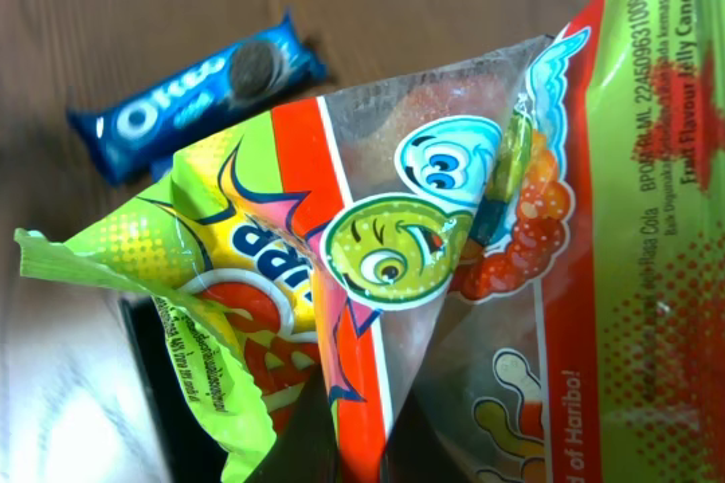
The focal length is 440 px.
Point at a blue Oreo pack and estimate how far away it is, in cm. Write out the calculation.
Position in the image: (232, 85)
Opposite edges: (89, 149), (300, 42)
Apparent span = √((300 − 89)² + (149 − 42)²) = 237 px
Actual span ≈ 16.5 cm
Distance = focal length × actual span ÷ apparent span = 440 × 16.5 ÷ 237 = 30.6 cm
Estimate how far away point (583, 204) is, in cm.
8.0
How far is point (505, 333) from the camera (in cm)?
8.5
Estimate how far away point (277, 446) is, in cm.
6.4
